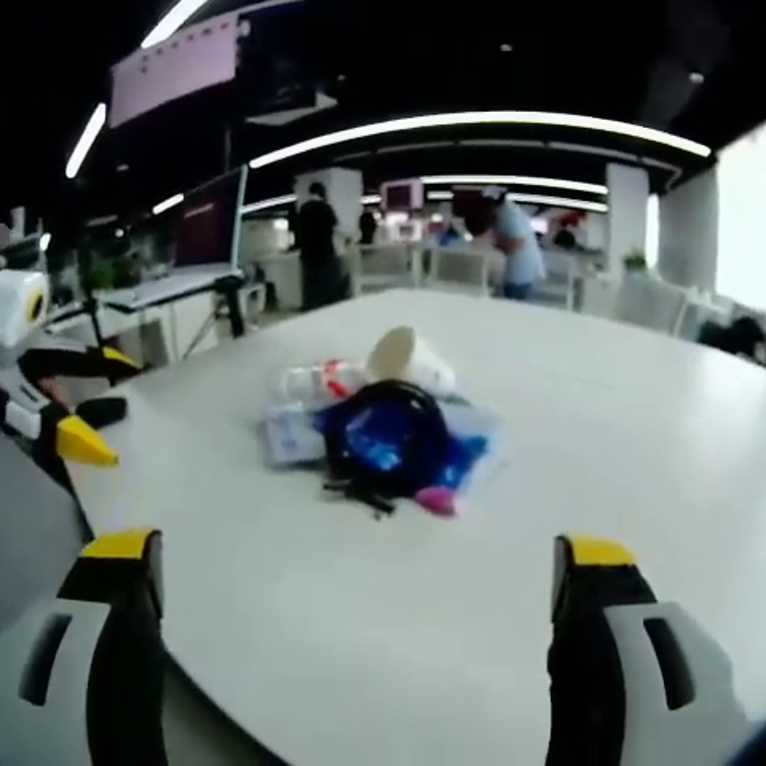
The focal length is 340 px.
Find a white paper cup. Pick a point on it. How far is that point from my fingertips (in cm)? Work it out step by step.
Where the fingertips would meet: pixel (379, 526), depth ≈ 12.8 cm
White paper cup: pixel (402, 358), depth ≈ 32.9 cm
Ahead = object depth − fingertip depth = 32.9 − 12.8 = 20.1 cm
Right of the fingertips ≈ 3.9 cm
Down from the fingertips ≈ -8.5 cm
Straight-line distance = √(ahead² + right² + down²) = √(20.1² + 3.9² + (-8.5)²) = 22.2 cm
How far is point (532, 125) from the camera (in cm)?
308.3
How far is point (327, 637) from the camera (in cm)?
15.8
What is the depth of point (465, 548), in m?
0.213
